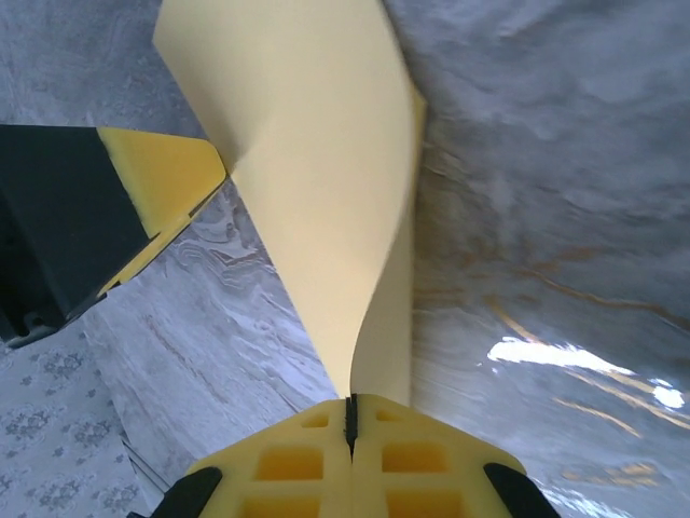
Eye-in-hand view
- the surface at (256, 484) depth from viewpoint: 0.060 m.
- camera range to the surface at (119, 318): 0.404 m.
- the surface at (637, 82) or the surface at (108, 489) in front: The surface at (637, 82).
